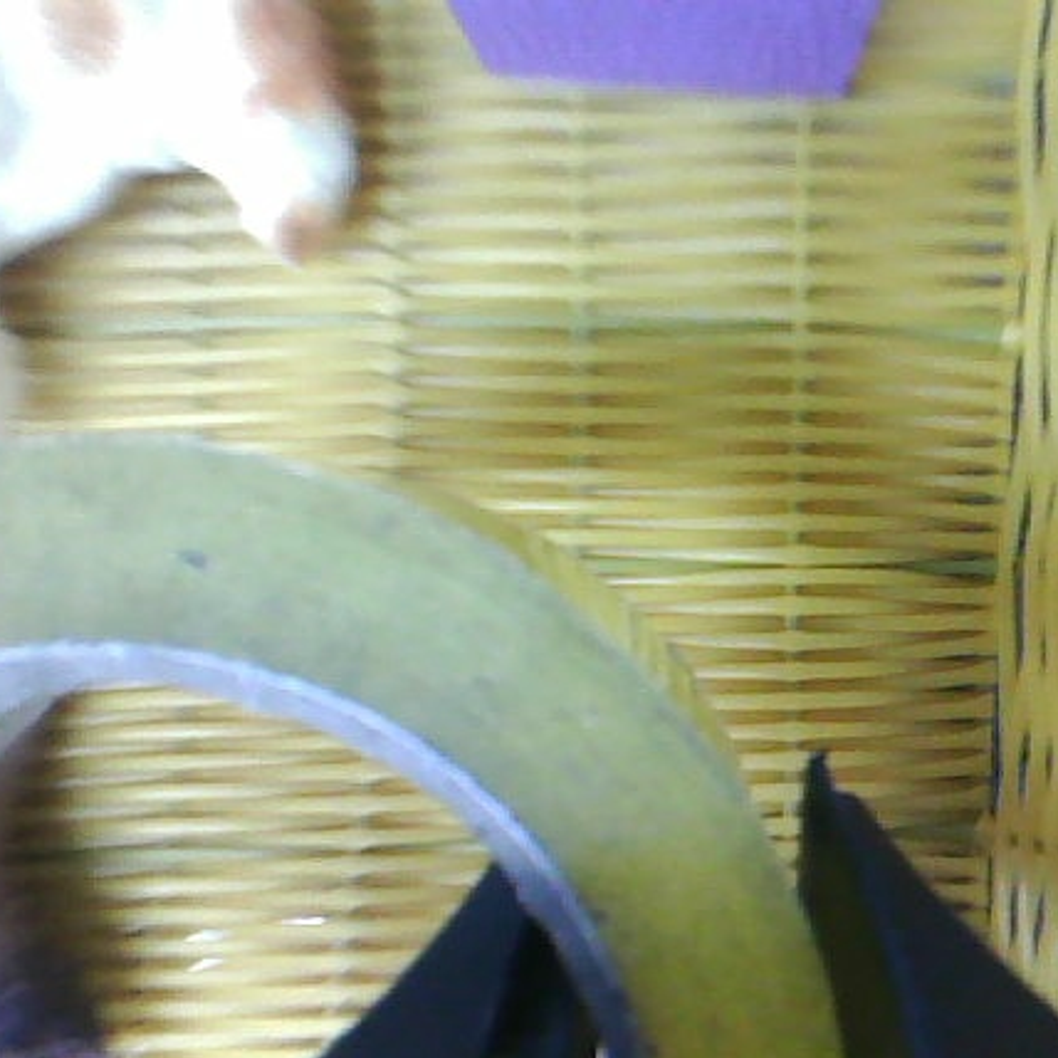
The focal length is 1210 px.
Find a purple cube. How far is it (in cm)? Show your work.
Location: (730, 48)
Opposite edges: (478, 49), (861, 49)
Span in pixels = 861 - 478 = 383 px
True span: about 6.2 cm
Depth = focal length * true span / span in pixels = 1210 * 6.2 / 383 = 19.6 cm
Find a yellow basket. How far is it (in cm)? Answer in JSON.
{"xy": [955, 396], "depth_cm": 21.7}
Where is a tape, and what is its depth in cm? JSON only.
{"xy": [60, 567], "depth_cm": 8.3}
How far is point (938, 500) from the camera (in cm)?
21.8
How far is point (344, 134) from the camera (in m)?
0.19
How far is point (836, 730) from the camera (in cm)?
21.7
